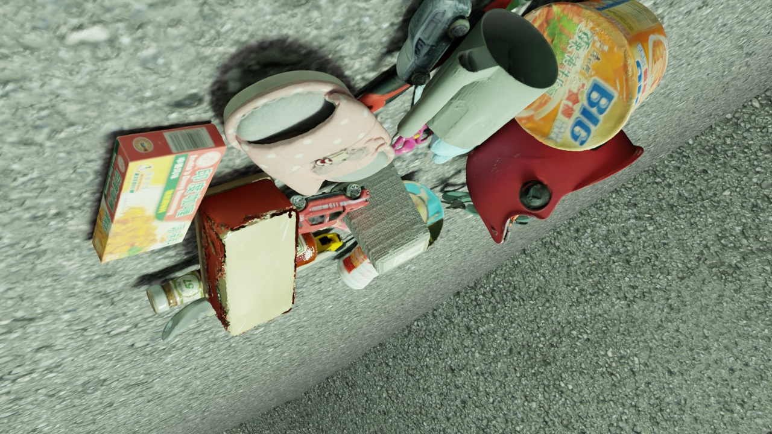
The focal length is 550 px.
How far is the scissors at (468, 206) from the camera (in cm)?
94.1
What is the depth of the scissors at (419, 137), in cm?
62.7
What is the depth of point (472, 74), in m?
0.451
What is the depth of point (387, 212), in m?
0.678
